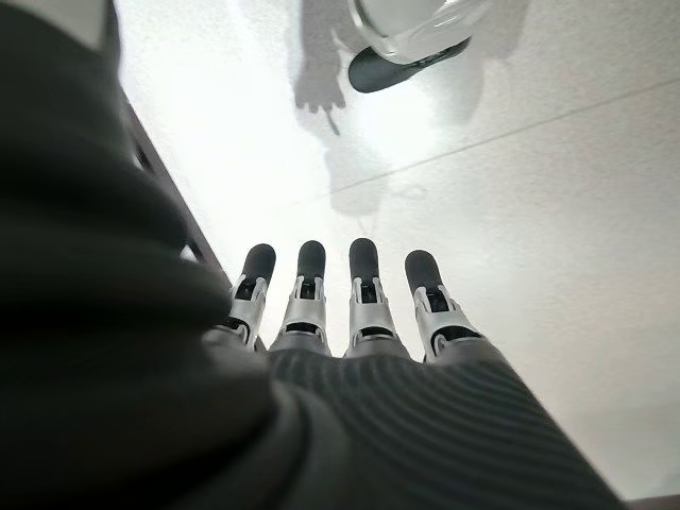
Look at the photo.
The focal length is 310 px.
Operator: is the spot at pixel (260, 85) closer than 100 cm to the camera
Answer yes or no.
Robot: Yes.
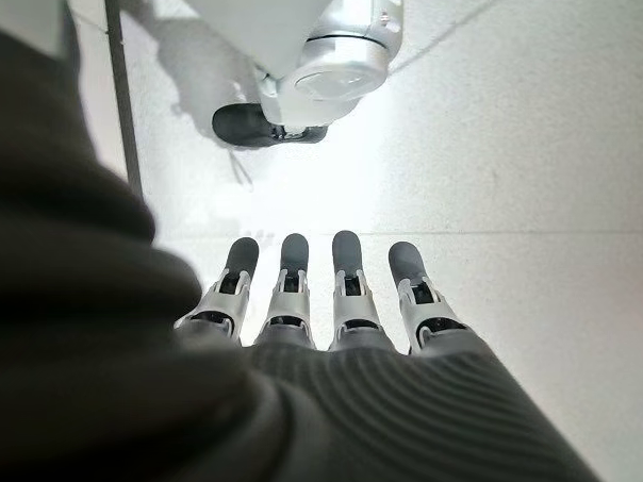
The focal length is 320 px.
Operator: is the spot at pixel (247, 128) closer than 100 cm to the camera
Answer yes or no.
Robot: Yes.
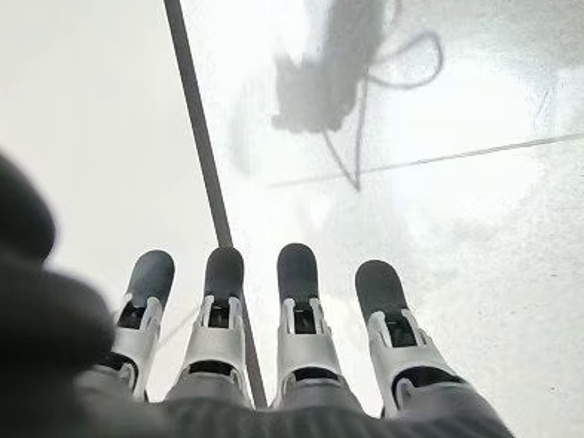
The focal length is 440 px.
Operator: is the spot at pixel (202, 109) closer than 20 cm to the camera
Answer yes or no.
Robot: No.
